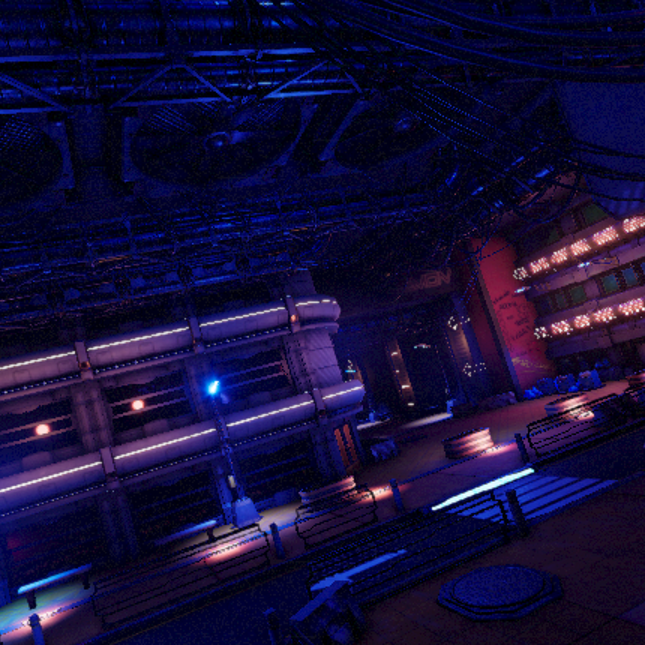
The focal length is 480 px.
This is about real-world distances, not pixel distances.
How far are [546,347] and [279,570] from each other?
31385 millimetres

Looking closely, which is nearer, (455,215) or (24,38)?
(24,38)

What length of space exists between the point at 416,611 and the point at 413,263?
2318cm

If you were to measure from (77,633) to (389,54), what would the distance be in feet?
51.6

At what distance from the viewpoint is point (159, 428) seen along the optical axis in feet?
66.7

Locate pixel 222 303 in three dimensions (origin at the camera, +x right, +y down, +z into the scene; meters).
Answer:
(-4.96, -0.86, 23.06)

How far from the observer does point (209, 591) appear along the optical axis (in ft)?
41.4

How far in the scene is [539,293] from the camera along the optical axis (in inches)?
1502

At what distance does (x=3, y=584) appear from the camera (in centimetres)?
1641

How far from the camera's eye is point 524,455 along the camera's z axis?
18.3 meters

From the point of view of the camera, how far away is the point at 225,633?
10.2 metres

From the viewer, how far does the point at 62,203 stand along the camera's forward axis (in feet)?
41.8

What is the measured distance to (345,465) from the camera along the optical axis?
79.9 ft

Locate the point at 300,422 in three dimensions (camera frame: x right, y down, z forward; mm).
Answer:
(-1137, 4795, 22552)

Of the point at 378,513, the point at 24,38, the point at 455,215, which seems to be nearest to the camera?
the point at 24,38

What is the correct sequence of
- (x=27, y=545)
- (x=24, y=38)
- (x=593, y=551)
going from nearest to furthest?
(x=24, y=38) → (x=593, y=551) → (x=27, y=545)

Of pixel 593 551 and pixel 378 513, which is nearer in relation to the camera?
pixel 593 551

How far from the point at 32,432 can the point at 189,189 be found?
12514 mm

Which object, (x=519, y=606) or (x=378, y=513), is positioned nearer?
(x=519, y=606)

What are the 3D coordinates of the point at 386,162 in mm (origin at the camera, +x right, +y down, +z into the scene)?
(2099, -5549, 17827)

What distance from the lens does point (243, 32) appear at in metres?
7.37

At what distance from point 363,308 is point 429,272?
269 inches

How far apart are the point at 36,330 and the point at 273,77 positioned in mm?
17064
